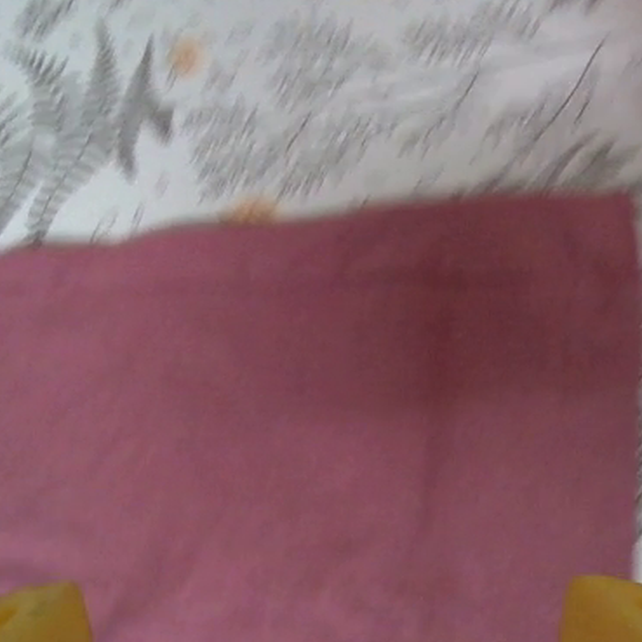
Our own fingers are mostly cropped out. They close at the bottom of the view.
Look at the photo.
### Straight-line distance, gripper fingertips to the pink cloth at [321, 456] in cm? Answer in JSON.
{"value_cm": 11.4}

